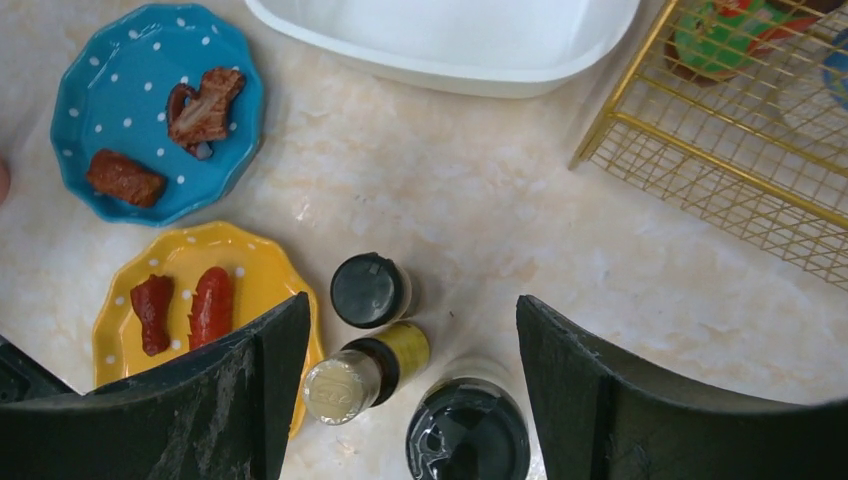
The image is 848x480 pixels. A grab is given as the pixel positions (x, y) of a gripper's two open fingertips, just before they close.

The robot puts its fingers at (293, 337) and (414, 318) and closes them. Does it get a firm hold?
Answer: No

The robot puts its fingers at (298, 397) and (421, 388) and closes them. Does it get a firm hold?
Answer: Yes

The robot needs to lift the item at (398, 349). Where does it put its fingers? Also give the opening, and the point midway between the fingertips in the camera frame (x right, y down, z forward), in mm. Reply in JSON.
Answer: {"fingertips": [[338, 328], [391, 417]], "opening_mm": 50, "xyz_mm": [-29, 63, 211]}

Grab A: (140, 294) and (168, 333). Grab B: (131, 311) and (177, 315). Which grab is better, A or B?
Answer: B

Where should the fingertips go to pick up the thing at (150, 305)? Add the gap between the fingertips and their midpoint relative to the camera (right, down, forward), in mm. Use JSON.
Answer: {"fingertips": [[136, 336], [183, 312]], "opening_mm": 46, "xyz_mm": [-214, 66, 348]}

